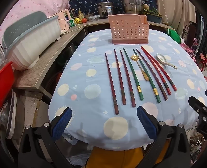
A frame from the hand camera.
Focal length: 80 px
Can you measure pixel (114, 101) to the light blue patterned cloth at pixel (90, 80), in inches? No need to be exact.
4 in.
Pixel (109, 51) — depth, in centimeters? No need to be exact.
32 cm.
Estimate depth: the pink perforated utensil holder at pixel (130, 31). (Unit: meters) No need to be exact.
0.28 m.
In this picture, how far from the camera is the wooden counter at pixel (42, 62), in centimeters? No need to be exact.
26 cm.
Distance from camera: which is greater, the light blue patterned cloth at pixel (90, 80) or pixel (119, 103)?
The light blue patterned cloth at pixel (90, 80).
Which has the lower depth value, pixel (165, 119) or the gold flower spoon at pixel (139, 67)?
Pixel (165, 119).
